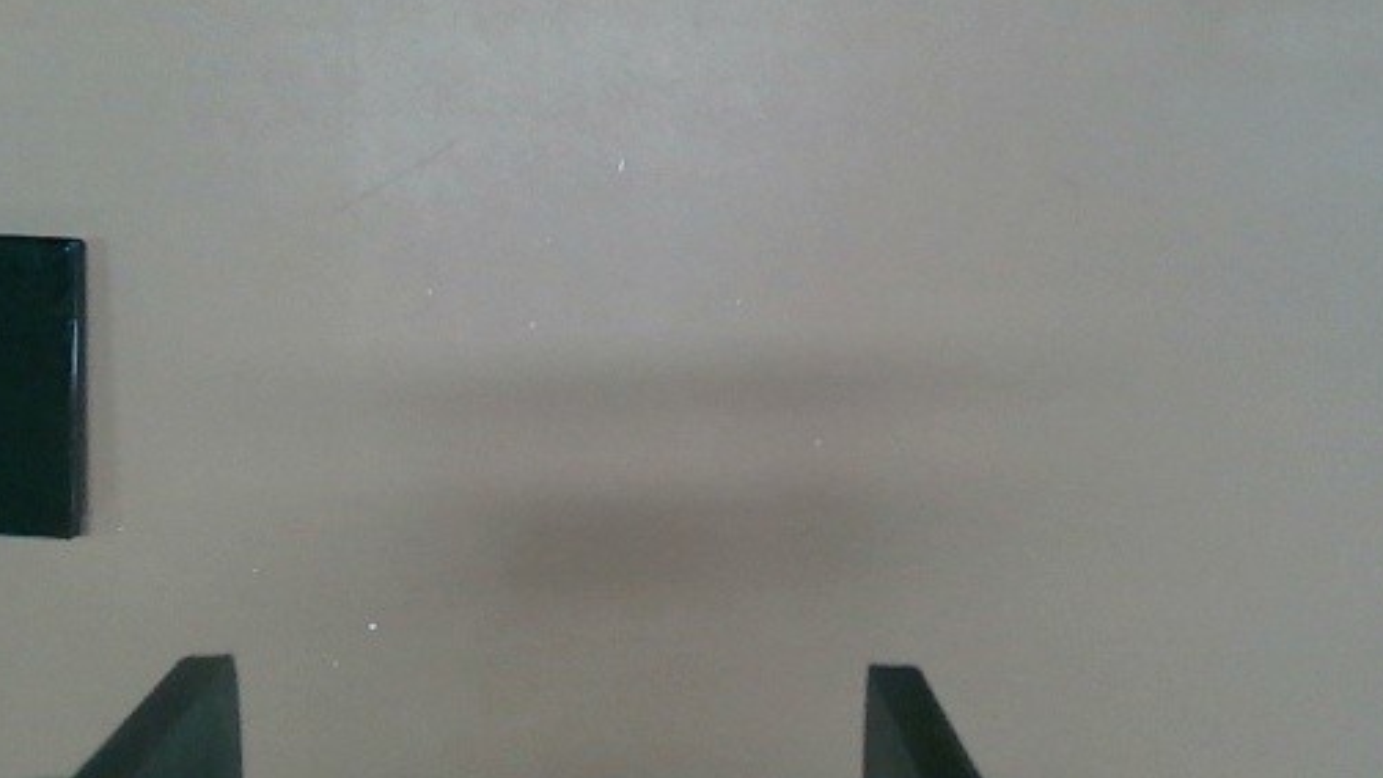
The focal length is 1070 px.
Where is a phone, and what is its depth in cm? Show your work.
Position in the image: (6, 290)
Endpoints: (10, 237), (10, 534)
Size in pixels = 534 - 237 = 297 px
Actual size ≈ 15.4 cm
Depth = focal length × actual size / size in pixels = 1070 × 15.4 / 297 = 55.5 cm
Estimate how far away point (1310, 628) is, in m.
0.575
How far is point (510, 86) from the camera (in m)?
0.540
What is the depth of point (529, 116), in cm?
54.2
